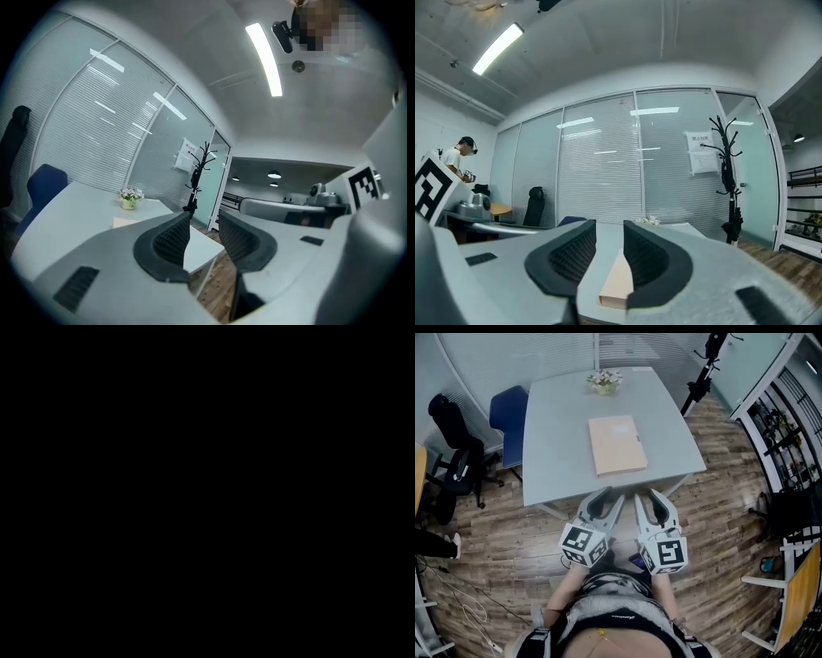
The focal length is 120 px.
Tell me the distance from the camera to pixel 712,158. Tell me briefly.
Depth: 3.5 feet.
How far off is the table at 608,250 from whoever took this picture? Tell me briefly.
Its depth is about 2.0 feet.
Can you tell me whether pixel 514,194 or pixel 552,69 is closer to the camera? Tell me briefly.
The nearer one is pixel 514,194.
Is pixel 513,154 more remote from the camera than pixel 683,154?
Yes
please estimate depth for pixel 653,78
Tell me briefly.
It's about 4.6 feet away.
